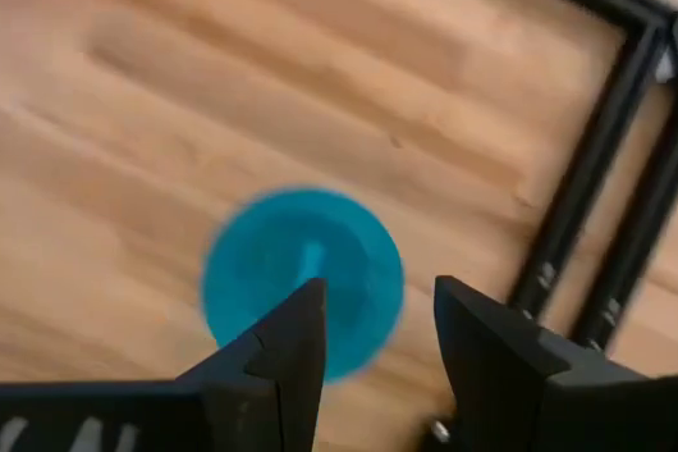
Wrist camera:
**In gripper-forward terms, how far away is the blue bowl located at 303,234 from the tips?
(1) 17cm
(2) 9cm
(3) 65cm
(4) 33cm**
(1)

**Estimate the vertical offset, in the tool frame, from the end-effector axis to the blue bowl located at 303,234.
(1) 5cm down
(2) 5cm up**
(1)

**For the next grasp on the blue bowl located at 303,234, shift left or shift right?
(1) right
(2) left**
(2)

